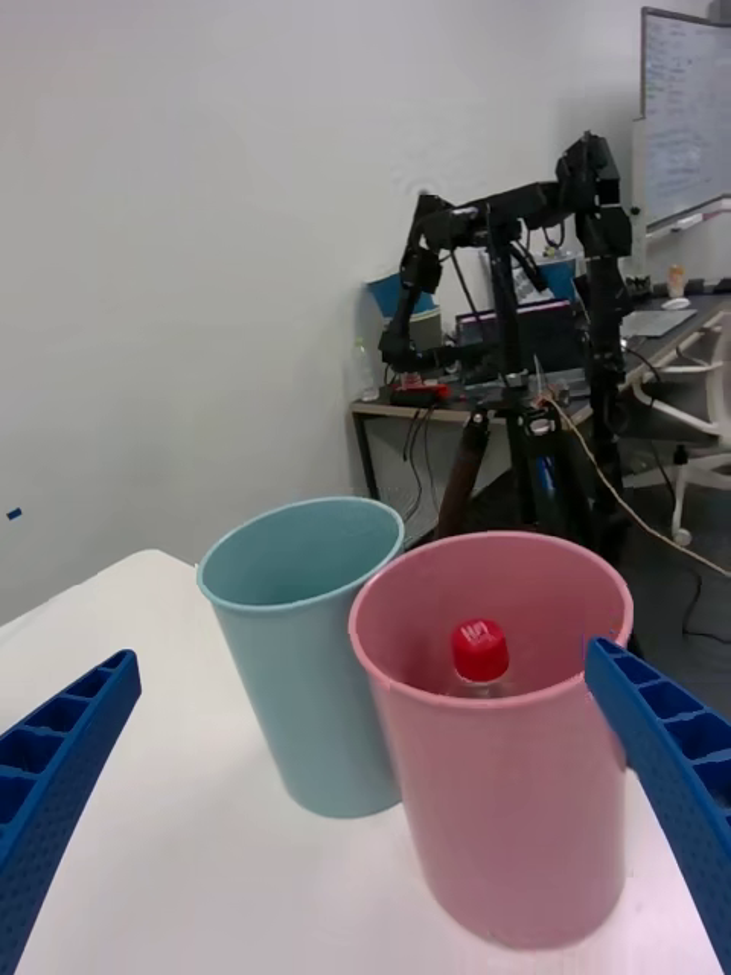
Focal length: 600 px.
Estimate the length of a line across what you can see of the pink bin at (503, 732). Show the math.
True size ≈ 26.8 cm
Edge pixels: (480, 937), (494, 533)
Apparent size = √((494 - 480)² + (937 - 533)²) = 404 px
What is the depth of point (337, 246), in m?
1.855
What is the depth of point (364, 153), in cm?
186.5
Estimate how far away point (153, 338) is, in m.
1.505
